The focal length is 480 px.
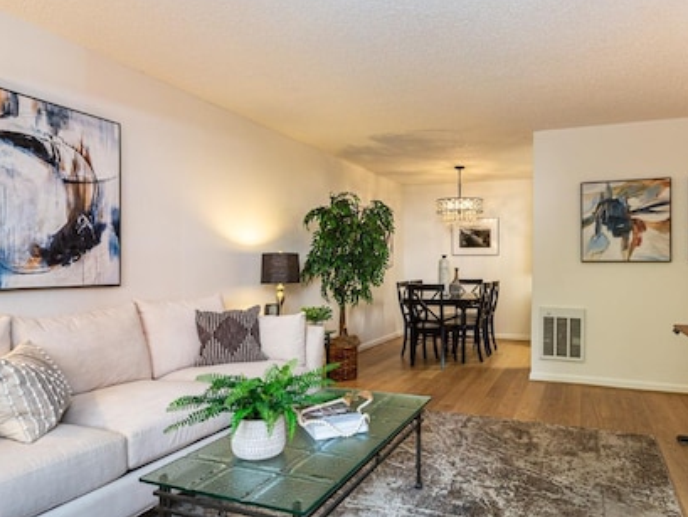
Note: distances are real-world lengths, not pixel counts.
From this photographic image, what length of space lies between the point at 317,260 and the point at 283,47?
7.33 ft

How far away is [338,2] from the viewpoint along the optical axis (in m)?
2.41

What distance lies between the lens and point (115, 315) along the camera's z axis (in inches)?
117

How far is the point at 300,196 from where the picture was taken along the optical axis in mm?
5199

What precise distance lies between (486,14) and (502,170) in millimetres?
4190

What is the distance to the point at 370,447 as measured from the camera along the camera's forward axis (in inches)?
72.3

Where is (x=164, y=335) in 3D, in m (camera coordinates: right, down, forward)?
(-1.11, 0.49, 3.15)

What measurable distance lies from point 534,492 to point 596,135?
11.2 feet

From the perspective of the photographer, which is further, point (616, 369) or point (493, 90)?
point (616, 369)

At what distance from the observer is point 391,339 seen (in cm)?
717

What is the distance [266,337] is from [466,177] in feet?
14.9

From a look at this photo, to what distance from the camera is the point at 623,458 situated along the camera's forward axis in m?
2.61

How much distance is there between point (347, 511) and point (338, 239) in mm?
2875

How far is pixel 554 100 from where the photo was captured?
3640 mm

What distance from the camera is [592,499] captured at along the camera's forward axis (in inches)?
86.0

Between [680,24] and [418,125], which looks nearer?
[680,24]

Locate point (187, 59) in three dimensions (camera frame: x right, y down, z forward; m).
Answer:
(-0.97, -1.25, 3.22)

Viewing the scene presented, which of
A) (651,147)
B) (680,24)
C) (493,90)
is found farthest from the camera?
(651,147)

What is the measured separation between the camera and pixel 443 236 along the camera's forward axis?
24.6 feet

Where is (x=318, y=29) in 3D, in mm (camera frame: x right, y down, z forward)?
(-123, -1241, 2689)

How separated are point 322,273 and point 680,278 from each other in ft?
10.9

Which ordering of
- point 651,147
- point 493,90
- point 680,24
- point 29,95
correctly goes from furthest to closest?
1. point 651,147
2. point 493,90
3. point 29,95
4. point 680,24

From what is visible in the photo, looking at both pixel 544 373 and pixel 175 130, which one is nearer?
pixel 175 130
